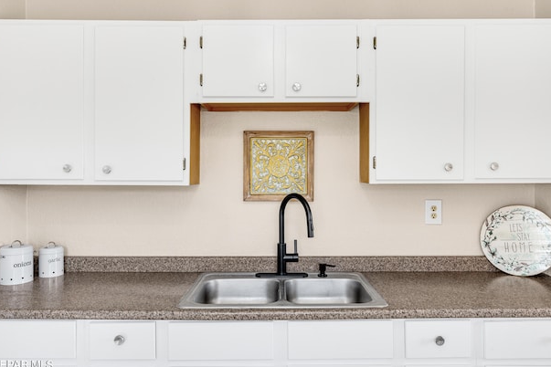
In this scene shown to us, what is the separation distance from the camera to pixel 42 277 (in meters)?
2.03

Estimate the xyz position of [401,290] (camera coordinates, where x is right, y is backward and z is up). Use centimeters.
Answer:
(53, -180, -45)

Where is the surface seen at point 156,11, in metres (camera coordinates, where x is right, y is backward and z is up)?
(-0.60, -2.20, 0.87)

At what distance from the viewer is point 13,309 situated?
1.58 m

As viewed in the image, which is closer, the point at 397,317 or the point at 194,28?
the point at 397,317

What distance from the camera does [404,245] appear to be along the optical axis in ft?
7.16

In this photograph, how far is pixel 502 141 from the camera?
1.85m

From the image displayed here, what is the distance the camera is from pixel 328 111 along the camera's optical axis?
2166mm

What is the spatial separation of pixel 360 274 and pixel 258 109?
95cm

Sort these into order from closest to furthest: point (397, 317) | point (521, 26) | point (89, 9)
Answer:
point (397, 317) < point (521, 26) < point (89, 9)

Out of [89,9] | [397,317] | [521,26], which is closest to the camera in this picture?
[397,317]

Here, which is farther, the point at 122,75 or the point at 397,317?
the point at 122,75

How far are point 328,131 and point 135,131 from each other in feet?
3.04

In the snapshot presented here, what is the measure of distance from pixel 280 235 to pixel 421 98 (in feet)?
2.91

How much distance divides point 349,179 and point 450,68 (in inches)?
27.3

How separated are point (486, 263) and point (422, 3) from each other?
1357 millimetres

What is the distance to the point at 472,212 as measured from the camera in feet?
7.16

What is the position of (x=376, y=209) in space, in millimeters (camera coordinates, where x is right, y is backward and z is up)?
(518, -2183, -133)

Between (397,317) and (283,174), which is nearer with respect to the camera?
(397,317)

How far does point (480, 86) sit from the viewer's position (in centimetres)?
185

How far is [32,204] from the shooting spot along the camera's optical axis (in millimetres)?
2194

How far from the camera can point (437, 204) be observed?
2.18 metres

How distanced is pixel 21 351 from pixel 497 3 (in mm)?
2631
